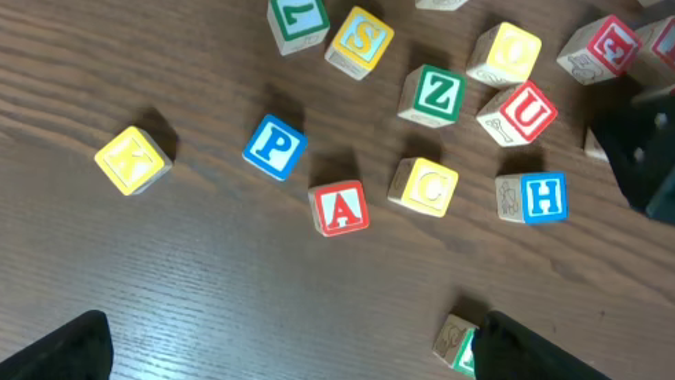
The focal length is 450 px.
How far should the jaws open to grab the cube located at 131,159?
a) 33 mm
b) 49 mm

a)

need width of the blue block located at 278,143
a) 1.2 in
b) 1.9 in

a)

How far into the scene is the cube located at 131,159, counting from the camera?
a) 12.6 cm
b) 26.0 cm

b)

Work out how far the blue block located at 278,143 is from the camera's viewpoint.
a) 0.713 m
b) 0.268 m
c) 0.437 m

b)

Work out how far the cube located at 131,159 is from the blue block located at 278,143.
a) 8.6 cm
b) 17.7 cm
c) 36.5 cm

a)

